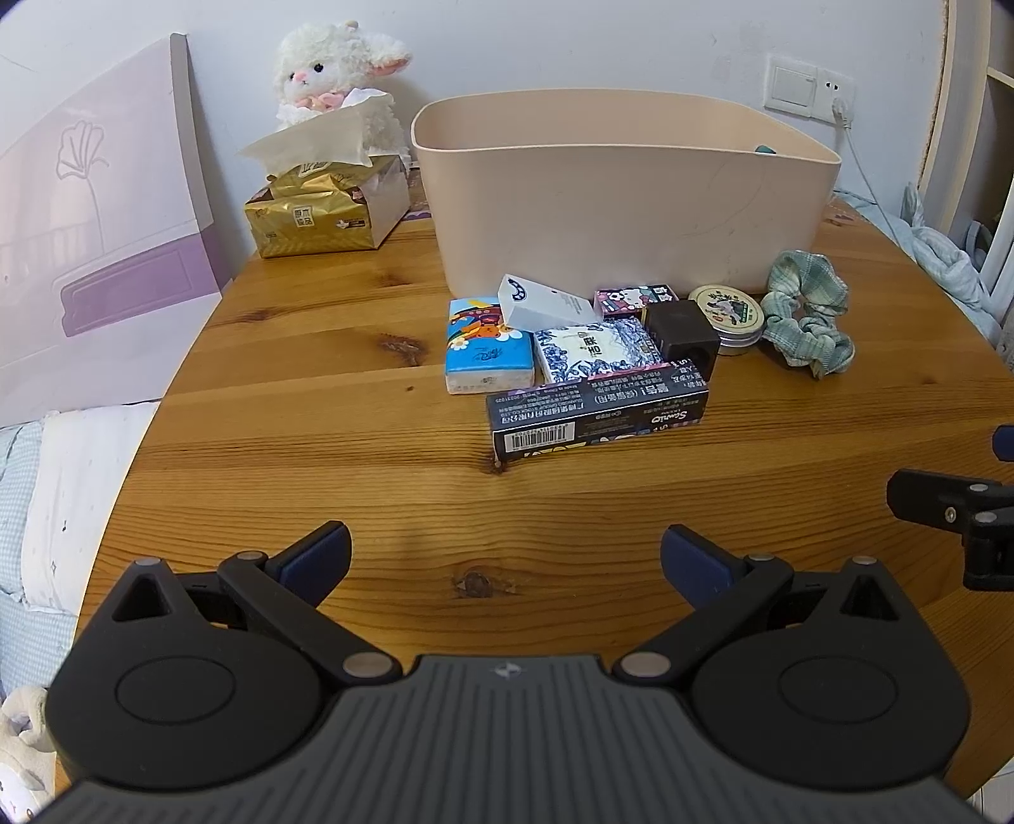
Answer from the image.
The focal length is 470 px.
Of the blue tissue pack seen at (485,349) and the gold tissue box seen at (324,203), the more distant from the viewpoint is the gold tissue box.
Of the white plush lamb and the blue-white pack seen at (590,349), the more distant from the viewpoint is the white plush lamb.
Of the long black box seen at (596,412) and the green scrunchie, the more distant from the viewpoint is the green scrunchie.
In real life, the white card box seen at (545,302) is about 0.055m long.
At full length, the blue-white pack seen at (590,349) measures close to 0.066m.
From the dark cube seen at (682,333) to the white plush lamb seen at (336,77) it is 0.435m.
